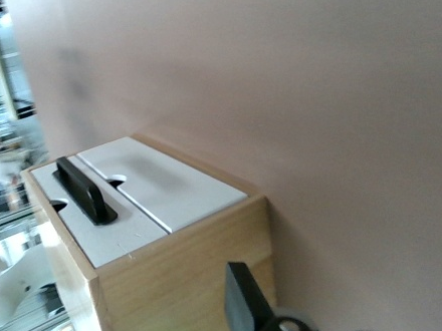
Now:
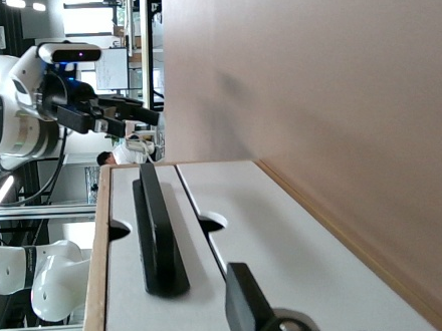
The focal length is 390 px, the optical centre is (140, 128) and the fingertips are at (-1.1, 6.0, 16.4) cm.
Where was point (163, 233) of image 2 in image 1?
[95, 191]
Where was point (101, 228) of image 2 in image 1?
[48, 206]
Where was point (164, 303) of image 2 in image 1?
[106, 227]
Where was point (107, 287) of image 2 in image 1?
[71, 232]
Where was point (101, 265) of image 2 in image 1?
[61, 223]
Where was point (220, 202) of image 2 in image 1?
[117, 167]
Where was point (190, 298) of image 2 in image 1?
[120, 219]
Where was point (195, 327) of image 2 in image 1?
[128, 229]
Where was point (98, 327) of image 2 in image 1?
[77, 249]
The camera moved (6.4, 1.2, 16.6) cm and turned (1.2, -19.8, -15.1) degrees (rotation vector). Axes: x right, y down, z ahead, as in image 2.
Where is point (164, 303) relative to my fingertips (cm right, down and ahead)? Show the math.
Same point in image 1: (106, 227)
Lens distortion: small
Corrected for the turn = (106, 227) rotated by (-1.2, 19.8, 15.1) degrees = (215, 243)
Disparity in y = 243 - 303 = -60 px
Pixels from centre = 243 - 128 = 115 px
Depth = (focal length · move down - pixels from centre · move ahead) / disparity = (390 · 1.2 - 115 · 16.6) / (-60) = (468 - 1909) / (-60) = -1441 / (-60) = 24.0 cm
Right of the camera = (x - centre x) · depth / focal length = (164 - 140) · 24.0 / 390 = 1.5 cm
Down from the camera = (y - centre y) · depth / focal length = (303 - 128) · 24.0 / 390 = 10.8 cm
From the fingertips = (right, down, depth) - fingertips = (1.5, 10.8, 24.0) - (-1.1, 6.0, 16.4) = (2.6, 4.8, 7.6) cm
If I closed now, would that point be between the fingertips? no
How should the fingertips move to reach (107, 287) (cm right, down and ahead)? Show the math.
Same point in image 1: (71, 232)
Lens distortion: small
Corrected for the turn = (71, 232) rotated by (-1.2, 19.8, 15.1) degrees = (180, 236)
Disparity in x = 180 - 107 = 73 px
Pixels from centre = 180 - 140 = 40 px
Depth = (focal length · move right - pixels from centre · move ahead) / disparity = (390 · 6.4 - 40 · 16.6) / 73 = (2496 - 664) / 73 = 1832 / 73 = 25.1 cm
Right of the camera = (x - centre x) · depth / focal length = (107 - 140) · 25.1 / 390 = -2.1 cm
Down from the camera = (y - centre y) · depth / focal length = (287 - 128) · 25.1 / 390 = 10.2 cm
From the fingertips = (right, down, depth) - fingertips = (-2.1, 10.2, 25.1) - (-1.1, 6.0, 16.4) = (-1.0, 4.2, 8.7) cm
If I closed now, would that point be between the fingertips? no
